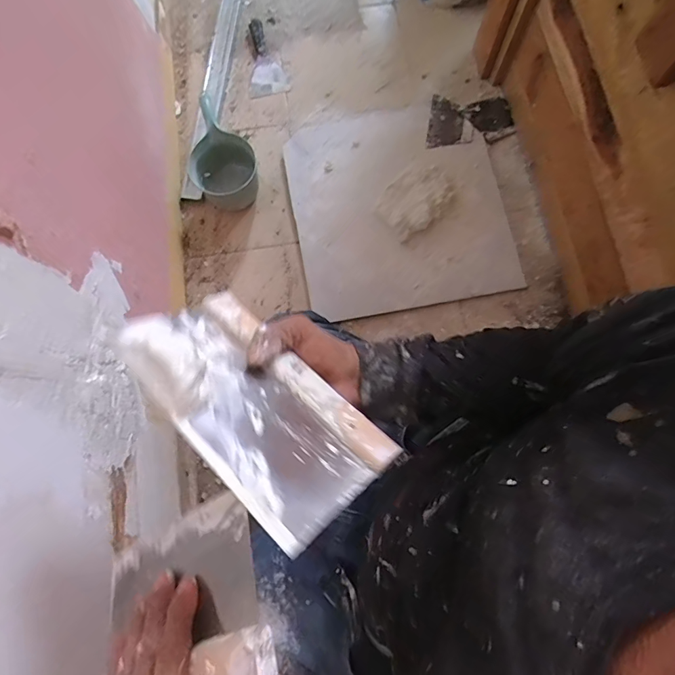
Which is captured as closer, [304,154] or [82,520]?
[82,520]

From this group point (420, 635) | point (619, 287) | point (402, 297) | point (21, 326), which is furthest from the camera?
point (402, 297)

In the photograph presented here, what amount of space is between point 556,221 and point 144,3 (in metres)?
1.023

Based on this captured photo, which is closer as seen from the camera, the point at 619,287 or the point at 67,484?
the point at 67,484

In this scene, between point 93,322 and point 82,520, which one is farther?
point 93,322

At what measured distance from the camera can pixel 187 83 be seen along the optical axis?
1046 millimetres

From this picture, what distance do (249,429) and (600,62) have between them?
0.757 meters

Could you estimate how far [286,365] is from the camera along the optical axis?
330 millimetres

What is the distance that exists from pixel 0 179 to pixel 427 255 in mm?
747

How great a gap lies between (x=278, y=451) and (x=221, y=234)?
78.2 centimetres

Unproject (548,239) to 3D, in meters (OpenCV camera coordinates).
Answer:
(0.467, -0.216, 0.932)

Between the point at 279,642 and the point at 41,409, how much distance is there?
1.273 ft

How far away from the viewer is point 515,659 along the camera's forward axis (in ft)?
0.686

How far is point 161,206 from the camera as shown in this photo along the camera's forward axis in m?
0.856

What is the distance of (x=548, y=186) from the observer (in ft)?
3.032

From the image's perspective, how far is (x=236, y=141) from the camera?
2.899 feet

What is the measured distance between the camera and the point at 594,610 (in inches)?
7.29

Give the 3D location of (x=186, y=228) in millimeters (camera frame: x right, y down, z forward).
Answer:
(-343, -246, 954)

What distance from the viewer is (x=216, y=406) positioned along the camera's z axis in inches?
11.04

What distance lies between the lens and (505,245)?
954 mm

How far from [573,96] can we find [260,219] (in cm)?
65.5

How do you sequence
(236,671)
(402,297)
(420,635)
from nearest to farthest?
(236,671) < (420,635) < (402,297)

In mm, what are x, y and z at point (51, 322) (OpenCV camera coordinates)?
(-320, -16, 471)
